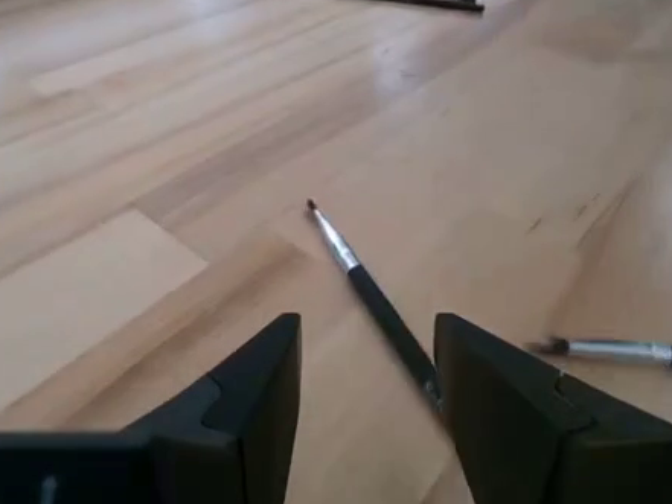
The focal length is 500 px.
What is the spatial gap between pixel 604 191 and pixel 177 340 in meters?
0.183

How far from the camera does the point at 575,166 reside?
8.76 inches

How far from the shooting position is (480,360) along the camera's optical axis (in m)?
0.082

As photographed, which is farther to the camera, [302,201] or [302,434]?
[302,201]

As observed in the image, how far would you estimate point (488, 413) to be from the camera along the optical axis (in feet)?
0.260

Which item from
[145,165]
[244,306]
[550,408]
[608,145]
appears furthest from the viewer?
[608,145]

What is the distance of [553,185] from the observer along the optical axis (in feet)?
0.693

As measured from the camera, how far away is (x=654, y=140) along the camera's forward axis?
0.246m

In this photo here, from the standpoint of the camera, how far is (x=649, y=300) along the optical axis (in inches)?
6.61

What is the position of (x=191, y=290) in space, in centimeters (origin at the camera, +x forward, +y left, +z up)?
(15.3, 4.5, -1.2)

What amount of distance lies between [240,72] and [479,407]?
227mm

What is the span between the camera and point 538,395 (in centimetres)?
6.9

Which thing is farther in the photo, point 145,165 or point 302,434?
point 145,165

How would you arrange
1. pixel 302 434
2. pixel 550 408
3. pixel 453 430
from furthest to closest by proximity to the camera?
pixel 302 434
pixel 453 430
pixel 550 408

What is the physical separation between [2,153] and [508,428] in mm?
209

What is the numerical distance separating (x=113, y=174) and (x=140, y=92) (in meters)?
0.067

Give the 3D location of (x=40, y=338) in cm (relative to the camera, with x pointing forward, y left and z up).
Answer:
(13.6, 8.3, -2.4)

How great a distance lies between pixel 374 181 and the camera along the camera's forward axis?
201mm

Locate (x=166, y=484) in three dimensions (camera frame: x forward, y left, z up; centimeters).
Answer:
(3.9, 1.3, -1.9)

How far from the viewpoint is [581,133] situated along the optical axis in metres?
0.245

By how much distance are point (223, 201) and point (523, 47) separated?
23.8cm

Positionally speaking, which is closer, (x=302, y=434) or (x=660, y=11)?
(x=302, y=434)

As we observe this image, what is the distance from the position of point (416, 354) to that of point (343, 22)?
0.255 metres
